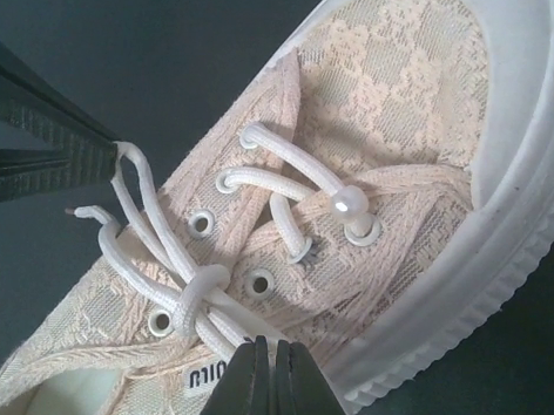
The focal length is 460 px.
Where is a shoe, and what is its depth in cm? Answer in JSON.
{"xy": [393, 175], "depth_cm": 11.3}
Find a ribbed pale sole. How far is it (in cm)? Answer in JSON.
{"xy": [536, 246], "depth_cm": 11.8}
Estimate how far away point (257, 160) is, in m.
0.135
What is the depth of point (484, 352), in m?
0.134
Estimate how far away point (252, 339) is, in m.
0.110
